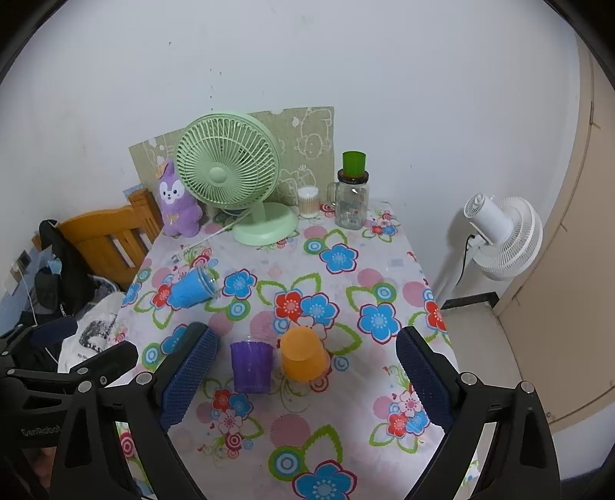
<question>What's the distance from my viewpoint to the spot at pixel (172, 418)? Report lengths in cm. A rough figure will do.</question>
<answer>Around 6 centimeters</answer>
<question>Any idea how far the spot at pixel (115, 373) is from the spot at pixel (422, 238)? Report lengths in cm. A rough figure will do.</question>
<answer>Around 90 centimeters</answer>
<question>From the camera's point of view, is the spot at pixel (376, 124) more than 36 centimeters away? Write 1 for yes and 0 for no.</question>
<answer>1</answer>
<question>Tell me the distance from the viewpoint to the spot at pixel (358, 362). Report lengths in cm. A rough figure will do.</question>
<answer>Around 35 centimeters</answer>
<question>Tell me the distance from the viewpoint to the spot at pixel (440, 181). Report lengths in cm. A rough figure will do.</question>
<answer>Around 63 centimeters</answer>
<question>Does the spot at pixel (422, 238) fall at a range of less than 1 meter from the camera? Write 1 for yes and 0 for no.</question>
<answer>1</answer>
